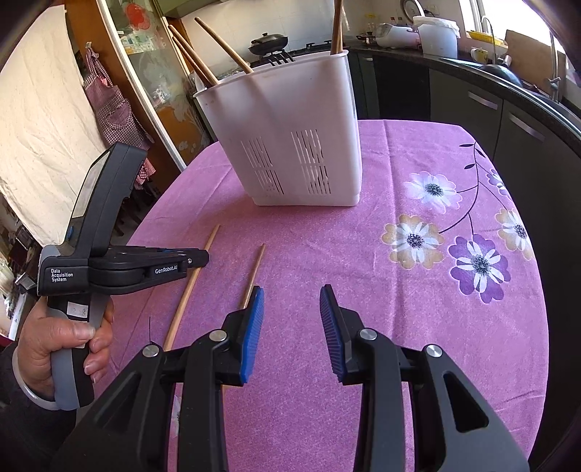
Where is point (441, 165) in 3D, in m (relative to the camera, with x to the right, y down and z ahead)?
(0.206, -0.100, 0.239)

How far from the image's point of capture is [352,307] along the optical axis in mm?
167

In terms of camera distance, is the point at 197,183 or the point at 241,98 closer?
the point at 241,98

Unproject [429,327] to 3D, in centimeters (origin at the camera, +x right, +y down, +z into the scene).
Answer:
(10.7, 6.6, 13.6)

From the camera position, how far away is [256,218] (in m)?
0.267

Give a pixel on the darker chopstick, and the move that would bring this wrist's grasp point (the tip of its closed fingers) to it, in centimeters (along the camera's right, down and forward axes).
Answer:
[254, 272], offset (-3.4, -0.4, 8.4)

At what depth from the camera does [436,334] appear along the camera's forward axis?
0.130 meters

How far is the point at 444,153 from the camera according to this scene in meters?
0.252

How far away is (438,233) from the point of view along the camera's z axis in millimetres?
181

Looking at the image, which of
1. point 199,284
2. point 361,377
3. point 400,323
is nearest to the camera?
point 361,377

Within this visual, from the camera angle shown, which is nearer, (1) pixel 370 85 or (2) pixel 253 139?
(2) pixel 253 139

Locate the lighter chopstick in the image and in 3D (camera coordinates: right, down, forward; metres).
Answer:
[189,287], at (-0.110, 0.053, 0.227)

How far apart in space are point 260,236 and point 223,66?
68.20 inches

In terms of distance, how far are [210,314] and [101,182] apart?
152 millimetres

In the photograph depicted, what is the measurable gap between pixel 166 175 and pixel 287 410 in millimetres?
1462

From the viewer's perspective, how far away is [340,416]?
0.115 m

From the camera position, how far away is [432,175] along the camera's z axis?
0.759ft

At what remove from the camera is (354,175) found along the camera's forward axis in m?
0.201

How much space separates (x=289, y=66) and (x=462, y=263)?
0.710 feet

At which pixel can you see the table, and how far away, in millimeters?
(399, 327), 144 millimeters

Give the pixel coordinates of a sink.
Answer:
(560, 108)
